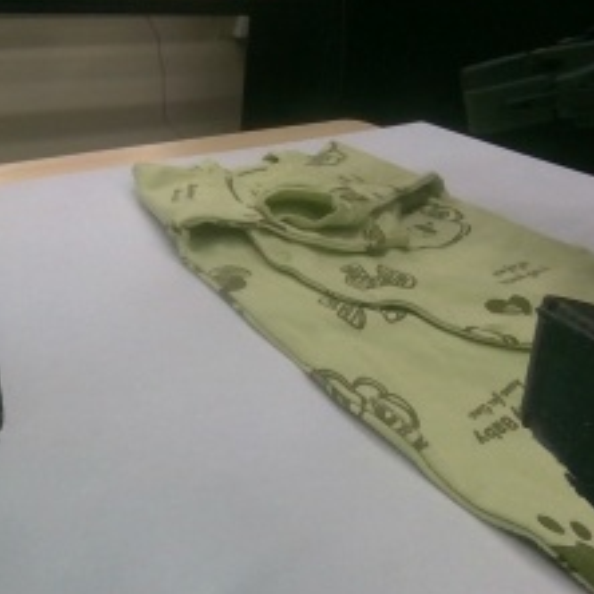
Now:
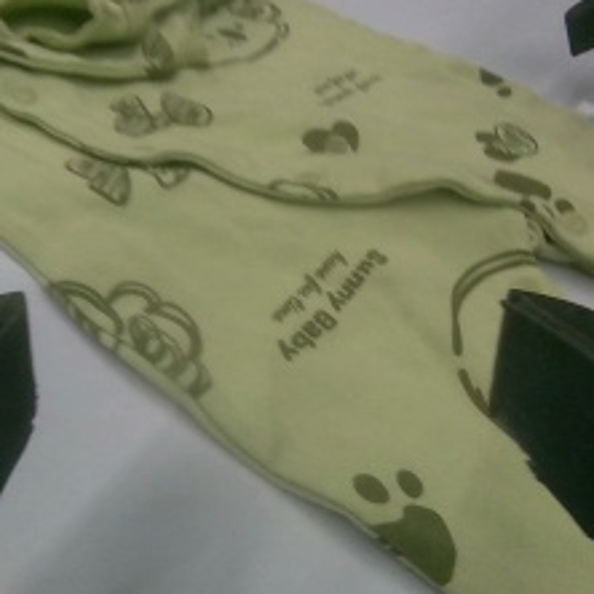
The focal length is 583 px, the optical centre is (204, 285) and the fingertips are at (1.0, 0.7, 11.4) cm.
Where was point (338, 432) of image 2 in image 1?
[523, 490]
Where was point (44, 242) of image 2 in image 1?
[307, 345]
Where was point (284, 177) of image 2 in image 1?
[477, 325]
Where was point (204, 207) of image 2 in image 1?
[417, 338]
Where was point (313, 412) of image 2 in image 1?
[503, 476]
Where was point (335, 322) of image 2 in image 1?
[517, 425]
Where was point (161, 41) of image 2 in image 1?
[377, 229]
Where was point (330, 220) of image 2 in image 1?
[510, 358]
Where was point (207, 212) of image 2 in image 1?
[419, 341]
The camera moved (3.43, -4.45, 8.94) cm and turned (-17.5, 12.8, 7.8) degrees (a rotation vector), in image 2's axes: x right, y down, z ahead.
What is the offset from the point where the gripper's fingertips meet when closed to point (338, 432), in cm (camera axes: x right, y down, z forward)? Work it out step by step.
In image 1: (523, 490)
Lens distortion: small
Corrected for the turn = (523, 490) rotated by (17.5, -12.8, -7.8) degrees = (369, 264)
Disparity in y = 264 - 432 = -168 px
Pixels from centre = 264 - 285 = -21 px
Depth = (focal length · move down - pixels from centre · move ahead) / disparity = (583 · (-4.45) - (-21) · 8.94) / (-168) = (-2594.35 - (-187.74)) / (-168) = -2406.61 / (-168) = 14.3 cm
Right of the camera = (x - centre x) · depth / focal length = (338 - 204) · 14.3 / 583 = 3.3 cm
Down from the camera = (y - centre y) · depth / focal length = (432 - 285) · 14.3 / 583 = 3.6 cm
From the fingertips = (right, down, depth) - fingertips = (3.3, 3.6, 14.3) - (1.0, 0.7, 11.4) = (2.3, 2.9, 2.9) cm
Would closing now pinch that exact spot? no
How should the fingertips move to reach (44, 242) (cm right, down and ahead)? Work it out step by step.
In image 1: (307, 345)
Lens distortion: small
Corrected for the turn = (307, 345) rotated by (17.5, -12.8, -7.8) degrees = (171, 160)
Disparity in x = 171 - 44 = 127 px
Pixels from centre = 171 - 204 = -33 px
Depth = (focal length · move right - pixels from centre · move ahead) / disparity = (583 · 3.43 - (-33) · 8.94) / 127 = (1999.69 - (-295.02)) / 127 = 2294.71 / 127 = 18.1 cm
Right of the camera = (x - centre x) · depth / focal length = (44 - 204) · 18.1 / 583 = -5.0 cm
Down from the camera = (y - centre y) · depth / focal length = (242 - 285) · 18.1 / 583 = -1.3 cm
From the fingertips = (right, down, depth) - fingertips = (-5.0, -1.3, 18.1) - (1.0, 0.7, 11.4) = (-6.0, -2.0, 6.7) cm
Would closing now pinch that exact spot? no
